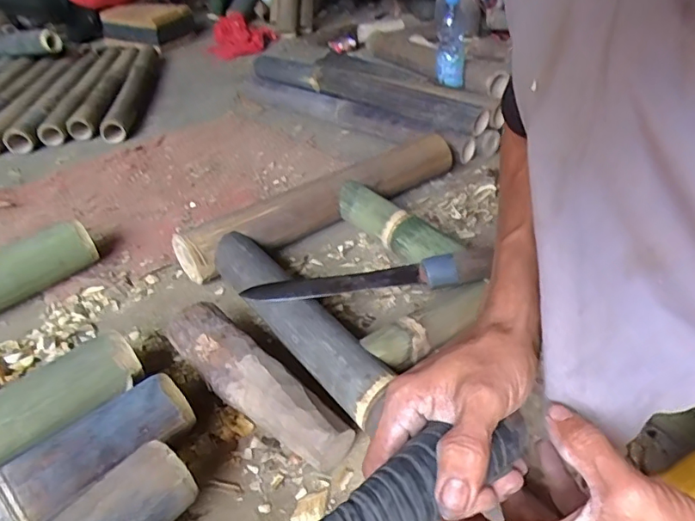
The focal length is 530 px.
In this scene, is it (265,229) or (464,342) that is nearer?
(464,342)

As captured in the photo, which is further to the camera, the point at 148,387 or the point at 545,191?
the point at 148,387

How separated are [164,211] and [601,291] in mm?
813

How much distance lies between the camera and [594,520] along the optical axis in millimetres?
241

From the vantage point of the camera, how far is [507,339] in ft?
0.931

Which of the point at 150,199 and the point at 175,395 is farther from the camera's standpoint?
the point at 150,199

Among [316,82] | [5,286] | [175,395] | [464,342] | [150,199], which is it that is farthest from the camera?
[316,82]

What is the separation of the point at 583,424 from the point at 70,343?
0.618 meters

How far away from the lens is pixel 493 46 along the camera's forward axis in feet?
4.757

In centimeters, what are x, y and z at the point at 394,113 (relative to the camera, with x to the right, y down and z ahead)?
(9.3, -29.3, 105.2)

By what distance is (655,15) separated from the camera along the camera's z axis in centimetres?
15.6

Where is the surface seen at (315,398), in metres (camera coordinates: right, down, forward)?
(-0.032, 0.138, 0.532)

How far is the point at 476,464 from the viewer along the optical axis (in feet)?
0.794

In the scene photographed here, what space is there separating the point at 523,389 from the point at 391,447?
2.91 inches

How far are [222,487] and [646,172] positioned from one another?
462mm

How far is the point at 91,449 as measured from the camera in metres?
0.464

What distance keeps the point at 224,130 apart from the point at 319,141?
0.244 m

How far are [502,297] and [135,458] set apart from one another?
32.9cm

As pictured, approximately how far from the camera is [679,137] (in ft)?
0.582

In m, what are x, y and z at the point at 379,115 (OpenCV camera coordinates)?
(0.065, -0.292, 1.068)

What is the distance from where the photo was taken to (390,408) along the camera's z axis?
0.926 feet

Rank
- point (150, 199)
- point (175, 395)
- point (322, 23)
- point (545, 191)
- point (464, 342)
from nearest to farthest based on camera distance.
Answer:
point (545, 191)
point (464, 342)
point (175, 395)
point (150, 199)
point (322, 23)

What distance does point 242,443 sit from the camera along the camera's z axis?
1.789 feet
